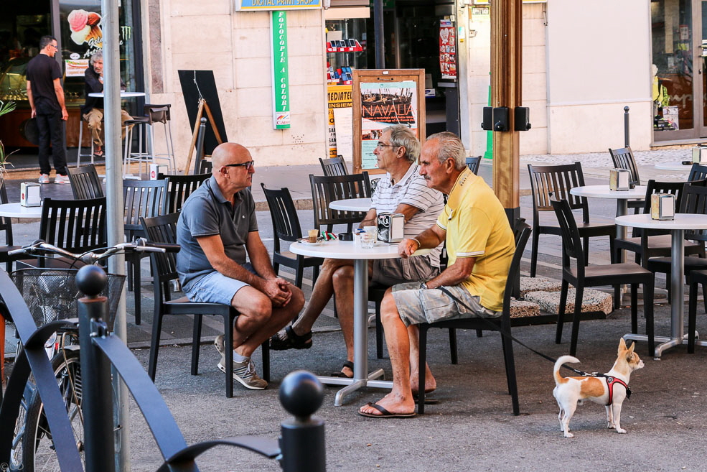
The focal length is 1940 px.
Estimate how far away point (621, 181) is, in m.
15.039
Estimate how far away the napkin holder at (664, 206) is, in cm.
1176.6
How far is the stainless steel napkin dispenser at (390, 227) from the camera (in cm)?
1053.1
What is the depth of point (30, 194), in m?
13.730
